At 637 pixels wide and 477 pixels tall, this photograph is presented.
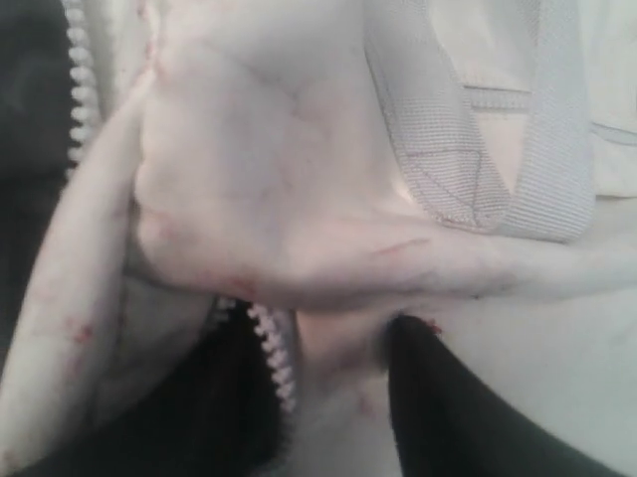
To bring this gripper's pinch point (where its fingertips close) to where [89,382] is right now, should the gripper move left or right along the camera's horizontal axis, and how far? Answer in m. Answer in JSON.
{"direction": "left", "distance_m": 0.038}

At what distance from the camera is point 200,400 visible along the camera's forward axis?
7.8 cm

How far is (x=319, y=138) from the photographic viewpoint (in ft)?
0.352

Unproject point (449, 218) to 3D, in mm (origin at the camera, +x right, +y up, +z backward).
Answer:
(33, 0, -121)

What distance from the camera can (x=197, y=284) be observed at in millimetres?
90

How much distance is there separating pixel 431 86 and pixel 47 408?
0.350 feet

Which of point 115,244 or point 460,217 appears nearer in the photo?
point 115,244

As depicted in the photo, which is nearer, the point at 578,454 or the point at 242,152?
the point at 578,454

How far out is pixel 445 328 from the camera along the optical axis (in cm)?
12.4

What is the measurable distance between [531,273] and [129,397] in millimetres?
100

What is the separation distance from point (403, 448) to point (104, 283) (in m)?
0.069

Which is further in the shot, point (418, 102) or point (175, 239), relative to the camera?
point (418, 102)

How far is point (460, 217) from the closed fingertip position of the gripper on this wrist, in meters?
0.047

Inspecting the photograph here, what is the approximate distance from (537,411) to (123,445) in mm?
116

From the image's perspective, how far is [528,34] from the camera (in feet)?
0.462

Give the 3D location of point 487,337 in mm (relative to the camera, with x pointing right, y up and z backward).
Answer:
(45, -32, -131)

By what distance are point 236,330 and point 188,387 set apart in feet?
0.069

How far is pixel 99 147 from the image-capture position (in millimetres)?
84

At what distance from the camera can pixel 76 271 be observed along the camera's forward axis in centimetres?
7.8

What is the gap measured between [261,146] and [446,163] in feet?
0.166

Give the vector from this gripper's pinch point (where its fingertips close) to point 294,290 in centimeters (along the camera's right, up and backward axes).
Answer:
(-0.6, 1.7, 2.3)

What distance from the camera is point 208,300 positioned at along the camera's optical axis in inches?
3.71

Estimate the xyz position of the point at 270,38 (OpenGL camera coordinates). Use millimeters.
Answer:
(-9, 34, -95)

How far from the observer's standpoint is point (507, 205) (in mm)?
126
